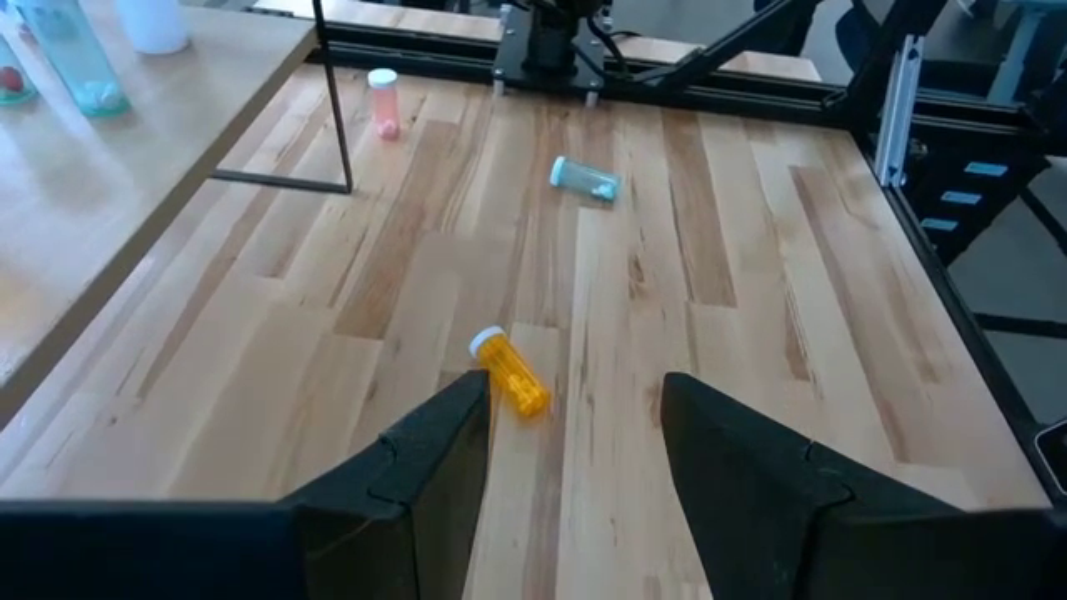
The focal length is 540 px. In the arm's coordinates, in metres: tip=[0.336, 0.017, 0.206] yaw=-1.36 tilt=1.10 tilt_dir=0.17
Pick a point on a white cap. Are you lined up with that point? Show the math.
White cap: at (494, 330)
Where the gripper would land, going straight down: below the picture
Error right in the picture ≈ -0.025 m
Error up in the picture ≈ 0.171 m
Picture right, in the arm's axes = (cos(yaw), sin(yaw)) = (cos(-1.36), sin(-1.36)) = (0.209, -0.978)
Picture up, in the arm's axes = (-sin(yaw), cos(yaw)) = (0.978, 0.209)
Move = error right × picture right + error up × picture up = -0.025 × (0.209, -0.978) + 0.171 × (0.978, 0.209) = (0.162, 0.060) m
Target = tip + move = (0.336, 0.017) + (0.162, 0.060) = (0.498, 0.077) m
Distance to move = √(0.162² + 0.060²) = 0.173 m
Lined up (within 0.02 m)? 0.173 ≥ 0.02, so no
